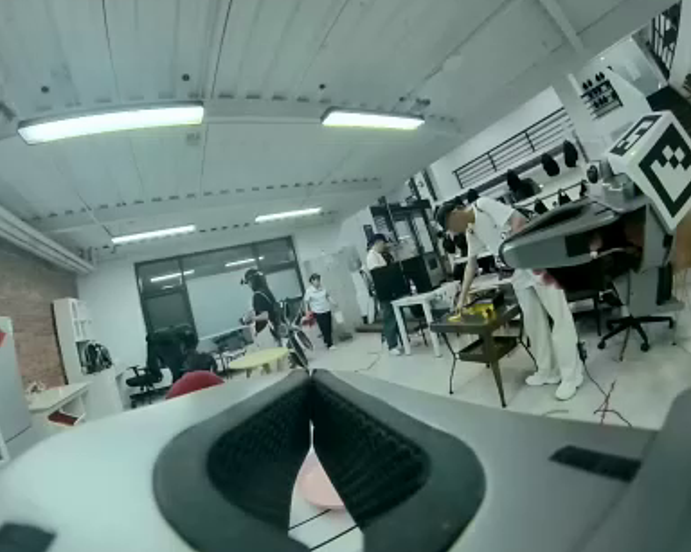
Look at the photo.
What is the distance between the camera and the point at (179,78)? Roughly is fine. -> approx. 141 cm
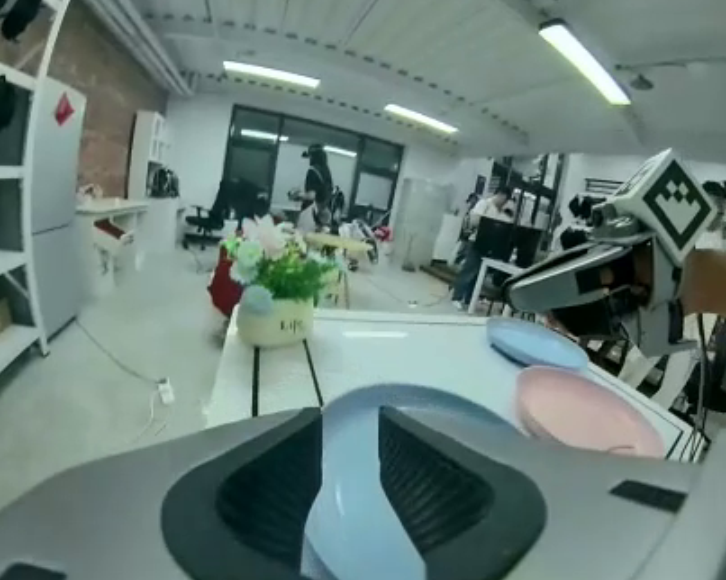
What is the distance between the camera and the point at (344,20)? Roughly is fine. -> approx. 200 cm
